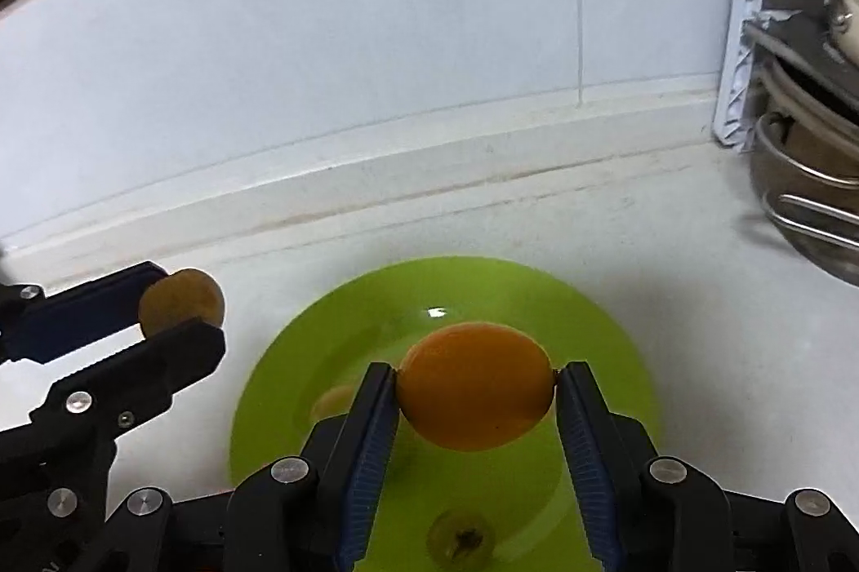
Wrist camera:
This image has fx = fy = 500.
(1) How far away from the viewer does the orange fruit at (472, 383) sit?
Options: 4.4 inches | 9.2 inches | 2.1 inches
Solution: 4.4 inches
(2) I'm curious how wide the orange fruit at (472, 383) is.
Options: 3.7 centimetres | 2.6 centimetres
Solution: 3.7 centimetres
